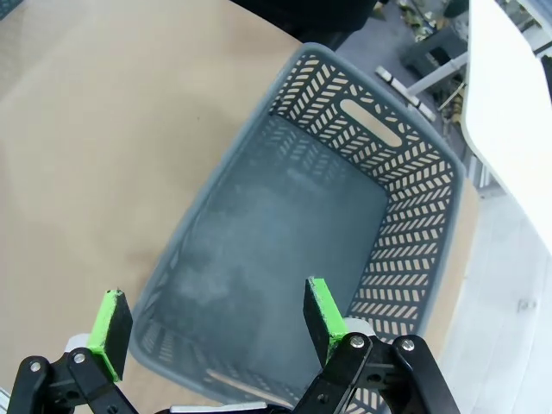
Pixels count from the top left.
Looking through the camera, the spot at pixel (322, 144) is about 15 inches away.
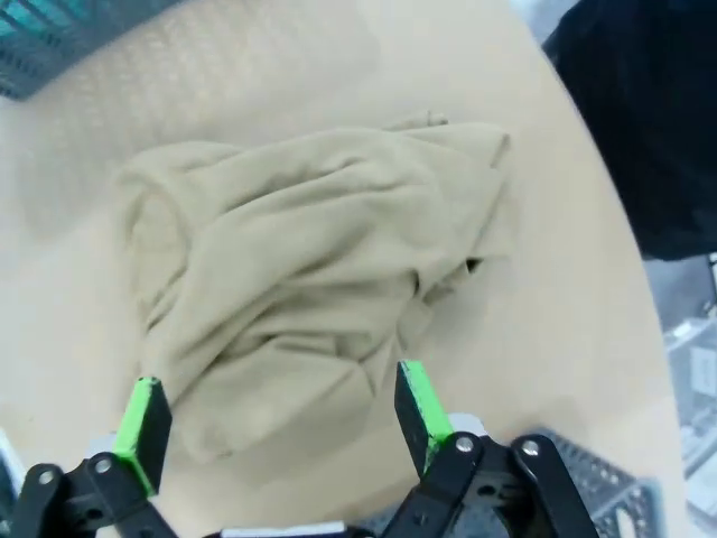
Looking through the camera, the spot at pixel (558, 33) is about 16 inches away.
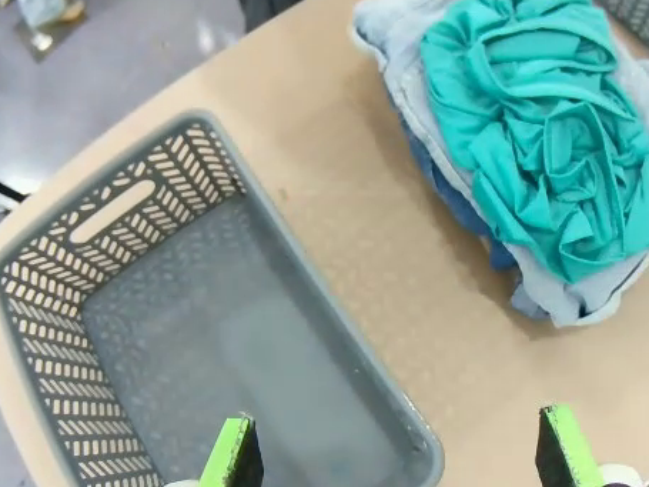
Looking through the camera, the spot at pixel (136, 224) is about 17 inches away.
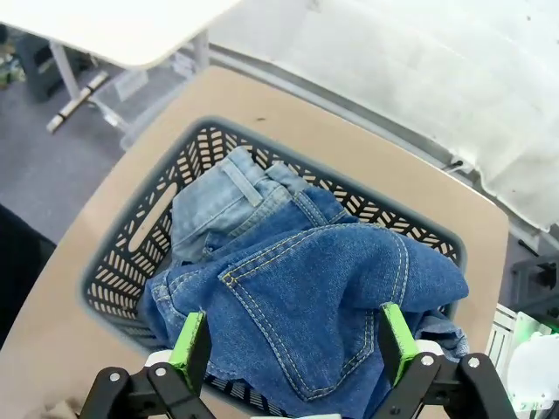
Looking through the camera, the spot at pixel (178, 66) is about 63 inches away.
